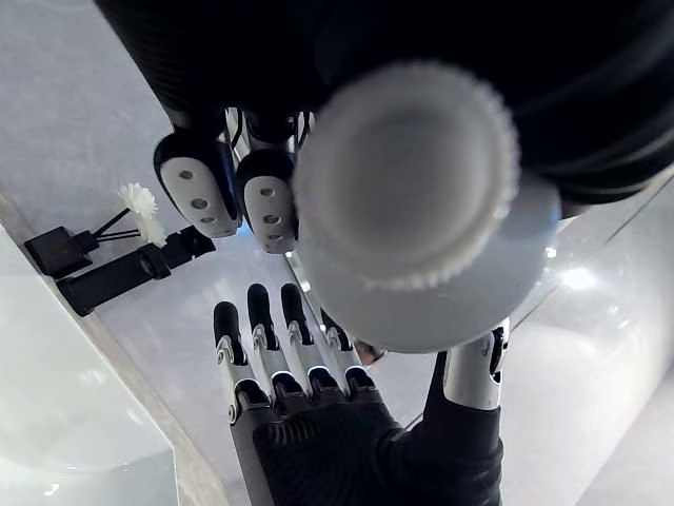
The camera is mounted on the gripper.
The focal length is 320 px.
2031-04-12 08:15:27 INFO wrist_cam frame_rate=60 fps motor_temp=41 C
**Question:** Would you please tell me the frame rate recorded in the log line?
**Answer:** The recorded frame rate is 60 fps.

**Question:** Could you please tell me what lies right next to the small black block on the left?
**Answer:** A black cylindrical object

**Question:** How far away does the surface at 512,296 sit from the point where this was shot, in inches? No need to be exact. Number only.
**Answer:** 3

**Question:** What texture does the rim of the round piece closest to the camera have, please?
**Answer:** Fine ridges

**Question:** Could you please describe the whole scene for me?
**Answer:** A robotic hand with black and silver fingers is seen below a white, rounded object with a cap, close to the camera, with more robotic fingers above. To the left, a black cylindrical object and a small black block lie near white flowers on a pale grey surface. Glossy white, basin-like shapes are visible at the lower left and on the right.

